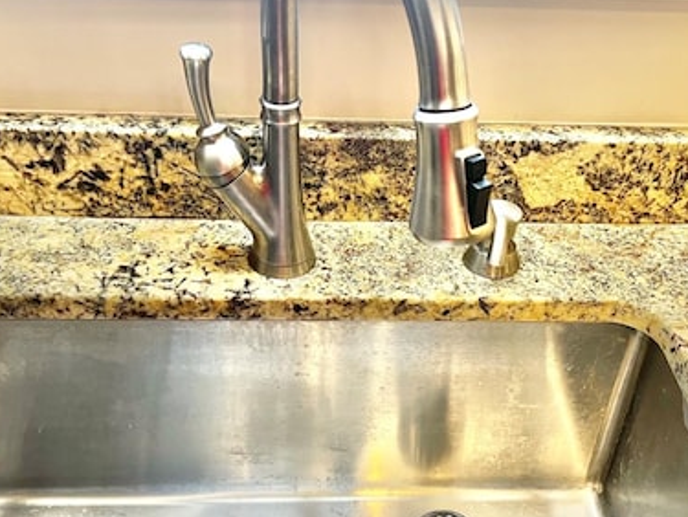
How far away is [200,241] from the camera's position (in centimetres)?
81

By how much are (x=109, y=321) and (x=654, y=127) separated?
555mm

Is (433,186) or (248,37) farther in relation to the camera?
(248,37)

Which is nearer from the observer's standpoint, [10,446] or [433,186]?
[433,186]

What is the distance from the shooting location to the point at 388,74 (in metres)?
0.82

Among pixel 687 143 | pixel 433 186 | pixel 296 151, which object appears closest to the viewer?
pixel 433 186

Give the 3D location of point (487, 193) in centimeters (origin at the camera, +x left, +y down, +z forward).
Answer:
(-9, -4, 54)

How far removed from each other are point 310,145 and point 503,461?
36 cm

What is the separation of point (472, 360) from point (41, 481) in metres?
0.43

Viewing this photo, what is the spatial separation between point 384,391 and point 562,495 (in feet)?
0.70

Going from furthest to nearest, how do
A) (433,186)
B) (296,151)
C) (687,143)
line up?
(687,143), (296,151), (433,186)

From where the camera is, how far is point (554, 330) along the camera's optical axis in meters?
0.78

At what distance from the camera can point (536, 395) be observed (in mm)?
813

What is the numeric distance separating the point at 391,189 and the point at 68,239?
0.31 m

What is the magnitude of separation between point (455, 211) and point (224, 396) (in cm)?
36

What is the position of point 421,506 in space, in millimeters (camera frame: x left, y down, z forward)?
(-76, 244, 832)

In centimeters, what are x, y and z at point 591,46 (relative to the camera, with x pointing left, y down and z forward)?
(-23, -20, 82)

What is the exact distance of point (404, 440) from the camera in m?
0.83

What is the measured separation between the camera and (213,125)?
68 cm

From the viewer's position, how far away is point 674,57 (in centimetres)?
82

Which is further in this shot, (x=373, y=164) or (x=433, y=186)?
(x=373, y=164)

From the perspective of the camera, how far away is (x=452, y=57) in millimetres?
509

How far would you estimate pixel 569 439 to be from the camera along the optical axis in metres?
0.83
